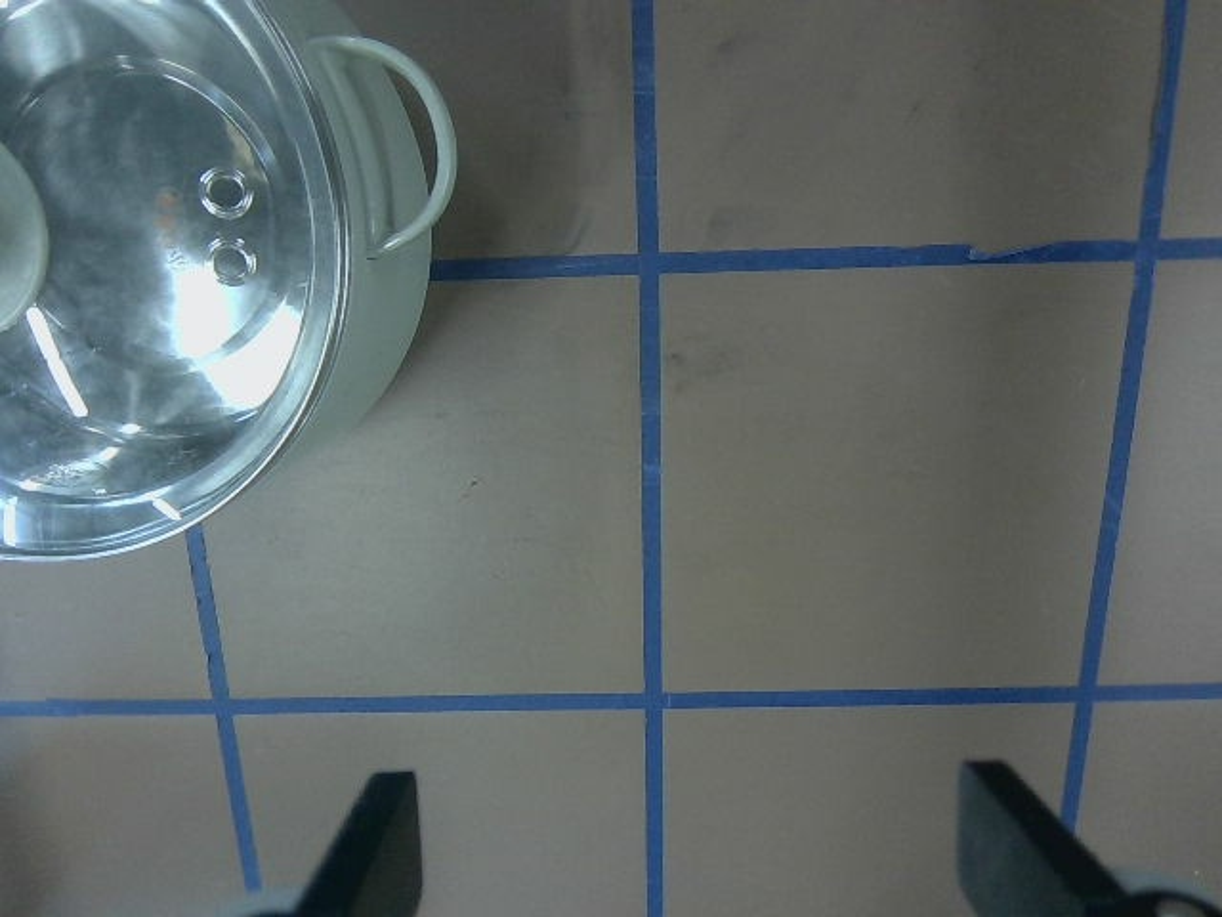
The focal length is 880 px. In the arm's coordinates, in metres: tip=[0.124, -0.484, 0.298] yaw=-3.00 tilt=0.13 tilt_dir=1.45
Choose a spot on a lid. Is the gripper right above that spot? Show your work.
Lid: pixel (167, 352)
Where the gripper would land: (659, 443)
Gap right in the picture ≈ -0.220 m
Gap up in the picture ≈ 0.056 m
Picture right, in the arm's axes = (cos(yaw), sin(yaw)) = (cos(-3.00), sin(-3.00)) = (-0.990, -0.141)
Picture up, in the arm's axes = (-sin(yaw), cos(yaw)) = (0.141, -0.990)
Move = gap right × picture right + gap up × picture up = -0.220 × (-0.990, -0.141) + 0.056 × (0.141, -0.990) = (0.226, -0.024) m
Goal = tip + move = (0.124, -0.484) + (0.226, -0.024) = (0.350, -0.508) m
Length of the move = √(0.226² + (-0.024)²) = 0.227 m
Lined up (within 0.02 m)? 0.227 ≥ 0.02, so no
